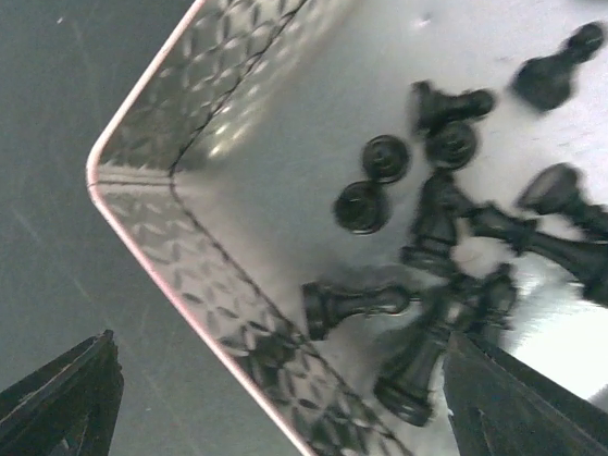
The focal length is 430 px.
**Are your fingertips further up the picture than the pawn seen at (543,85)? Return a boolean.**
false

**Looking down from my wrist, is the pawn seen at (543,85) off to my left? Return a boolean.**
false

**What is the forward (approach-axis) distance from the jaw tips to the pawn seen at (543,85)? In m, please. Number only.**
0.050

